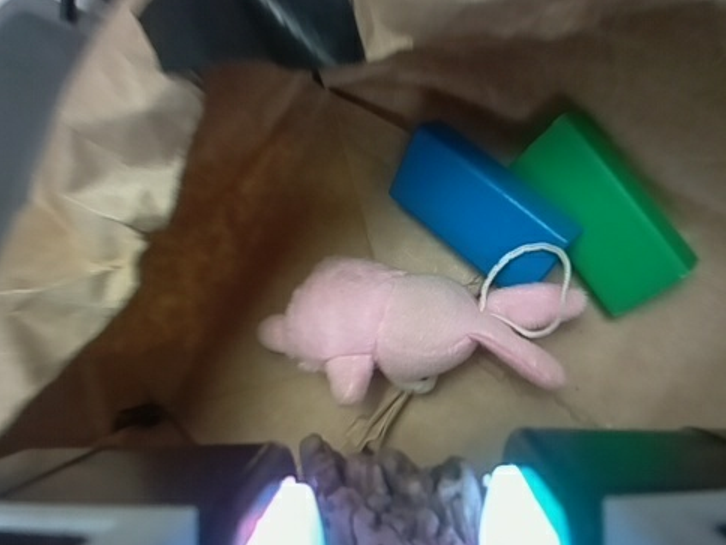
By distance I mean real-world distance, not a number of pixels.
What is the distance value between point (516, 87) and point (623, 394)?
0.11 m

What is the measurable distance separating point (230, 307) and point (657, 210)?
159 millimetres

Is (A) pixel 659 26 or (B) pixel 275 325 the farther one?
(B) pixel 275 325

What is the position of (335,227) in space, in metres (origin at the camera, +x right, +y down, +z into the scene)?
(-0.011, -0.018, 0.196)

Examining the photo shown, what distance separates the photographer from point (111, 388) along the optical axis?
0.531ft

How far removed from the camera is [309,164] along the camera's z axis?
0.20 meters

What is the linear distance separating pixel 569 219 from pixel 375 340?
0.234 ft

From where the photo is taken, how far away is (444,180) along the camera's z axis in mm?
165

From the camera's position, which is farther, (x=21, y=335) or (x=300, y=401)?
(x=300, y=401)

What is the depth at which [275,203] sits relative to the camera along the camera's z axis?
20.3 centimetres

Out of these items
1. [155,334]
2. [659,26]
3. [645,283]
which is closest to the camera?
[659,26]

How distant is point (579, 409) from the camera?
16.6cm

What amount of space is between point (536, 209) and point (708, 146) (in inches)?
2.10

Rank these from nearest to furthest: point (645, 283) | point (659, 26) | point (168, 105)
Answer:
1. point (168, 105)
2. point (659, 26)
3. point (645, 283)

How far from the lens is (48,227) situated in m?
0.11

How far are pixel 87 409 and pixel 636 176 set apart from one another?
0.581 ft

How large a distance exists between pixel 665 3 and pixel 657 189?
67 mm

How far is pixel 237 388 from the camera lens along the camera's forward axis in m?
0.20

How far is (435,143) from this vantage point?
6.49 inches

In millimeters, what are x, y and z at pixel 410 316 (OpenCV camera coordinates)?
(14, 13, 147)

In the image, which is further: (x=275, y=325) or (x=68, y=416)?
(x=275, y=325)

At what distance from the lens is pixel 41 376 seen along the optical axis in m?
0.10

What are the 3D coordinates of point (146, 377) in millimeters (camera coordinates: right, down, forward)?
(-81, 39, 183)
